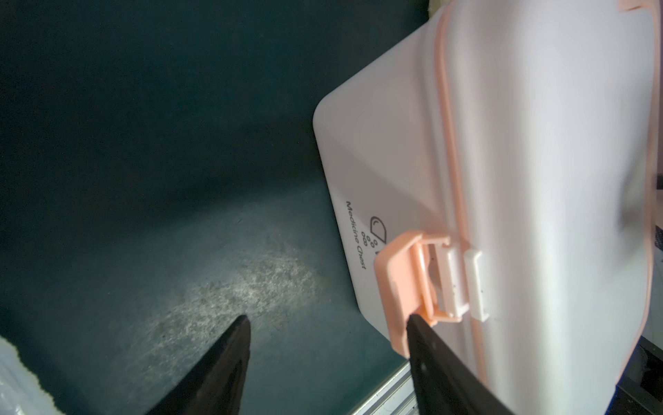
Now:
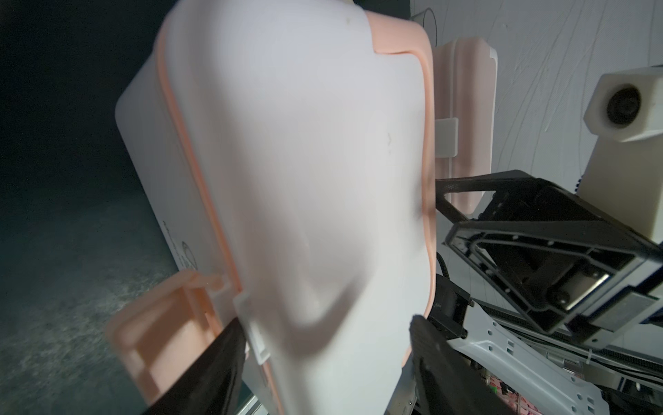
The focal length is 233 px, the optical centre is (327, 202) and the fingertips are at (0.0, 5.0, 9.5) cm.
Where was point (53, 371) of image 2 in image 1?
[204, 340]
